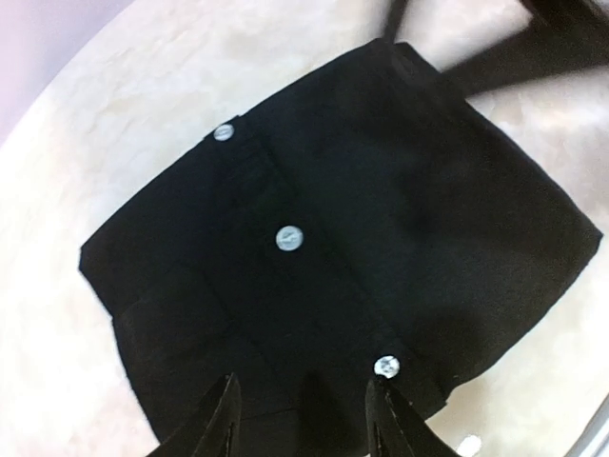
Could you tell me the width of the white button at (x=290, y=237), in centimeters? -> 1.5 cm or so.
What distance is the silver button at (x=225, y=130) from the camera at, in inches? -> Roughly 8.0 in from the viewpoint.
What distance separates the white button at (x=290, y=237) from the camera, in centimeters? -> Maybe 17.7 cm.
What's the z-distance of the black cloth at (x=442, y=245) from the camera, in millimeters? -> It's 164 mm away.
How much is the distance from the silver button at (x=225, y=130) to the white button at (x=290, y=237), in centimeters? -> approx 8.6 cm
